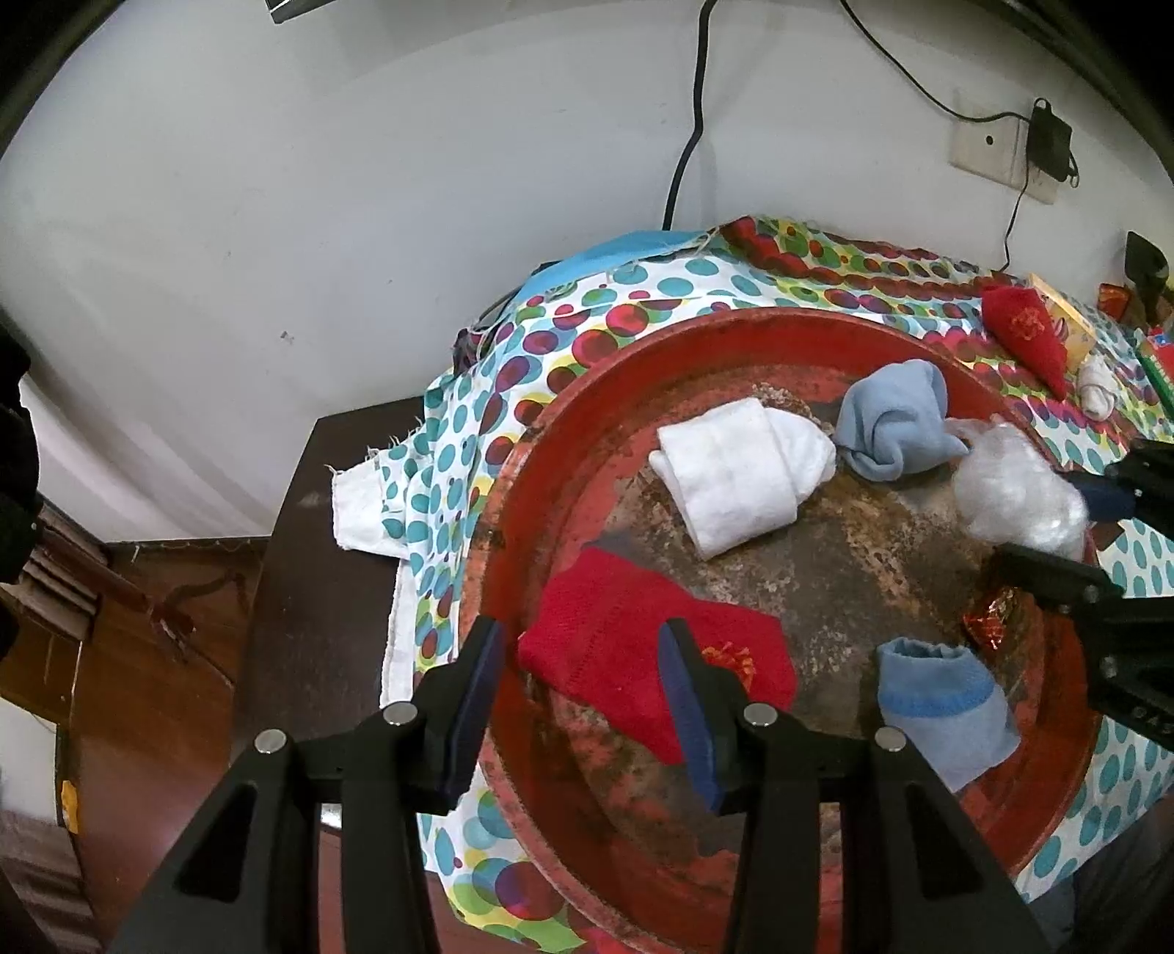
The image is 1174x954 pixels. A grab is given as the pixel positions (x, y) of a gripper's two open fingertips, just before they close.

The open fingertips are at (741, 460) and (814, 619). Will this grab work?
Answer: No

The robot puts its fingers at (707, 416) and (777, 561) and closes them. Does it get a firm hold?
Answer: Yes

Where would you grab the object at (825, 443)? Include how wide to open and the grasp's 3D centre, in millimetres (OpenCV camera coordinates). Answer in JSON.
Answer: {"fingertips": [[649, 445], [820, 516]], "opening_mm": 90, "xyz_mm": [72, -13, 202]}

